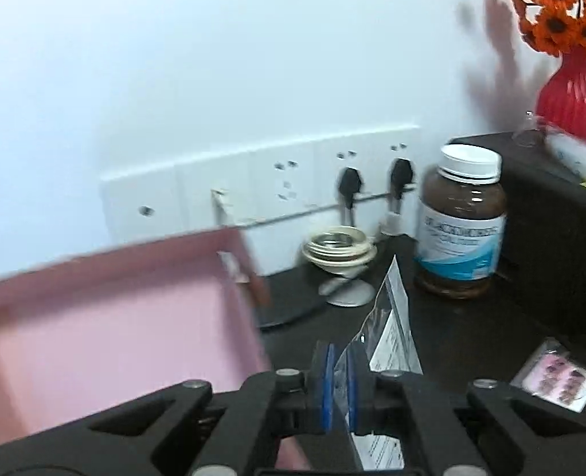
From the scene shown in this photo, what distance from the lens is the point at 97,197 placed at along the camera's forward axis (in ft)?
1.401

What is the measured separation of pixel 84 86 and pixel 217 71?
5.67 inches

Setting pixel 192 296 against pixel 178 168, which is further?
pixel 178 168

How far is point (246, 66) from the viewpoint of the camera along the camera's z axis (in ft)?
1.472

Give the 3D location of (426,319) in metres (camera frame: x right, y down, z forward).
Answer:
(0.143, 0.088, 0.444)

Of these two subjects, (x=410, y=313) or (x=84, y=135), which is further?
(x=410, y=313)

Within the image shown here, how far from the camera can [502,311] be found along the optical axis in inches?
17.31

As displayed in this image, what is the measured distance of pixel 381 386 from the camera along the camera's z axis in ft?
0.336

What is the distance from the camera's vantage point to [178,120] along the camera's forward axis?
17.27 inches

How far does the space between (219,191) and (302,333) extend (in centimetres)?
18.1

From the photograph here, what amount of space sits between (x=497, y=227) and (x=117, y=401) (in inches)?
15.54

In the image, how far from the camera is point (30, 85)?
0.352 meters

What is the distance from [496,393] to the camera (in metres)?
0.081

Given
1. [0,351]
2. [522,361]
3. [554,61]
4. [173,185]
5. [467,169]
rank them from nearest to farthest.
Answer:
1. [0,351]
2. [522,361]
3. [467,169]
4. [173,185]
5. [554,61]

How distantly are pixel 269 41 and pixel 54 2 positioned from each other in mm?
243

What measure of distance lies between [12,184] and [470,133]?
639 millimetres

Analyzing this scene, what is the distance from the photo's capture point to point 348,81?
1.673 feet

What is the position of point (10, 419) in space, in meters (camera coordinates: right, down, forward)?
(-0.175, 0.106, 0.202)

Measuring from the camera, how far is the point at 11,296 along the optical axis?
203 millimetres

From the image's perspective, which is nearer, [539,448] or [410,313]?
[539,448]

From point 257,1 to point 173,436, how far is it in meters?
0.459

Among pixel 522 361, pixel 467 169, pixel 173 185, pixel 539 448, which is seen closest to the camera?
pixel 539 448

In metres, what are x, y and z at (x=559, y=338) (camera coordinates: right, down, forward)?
(0.283, 0.108, 0.387)
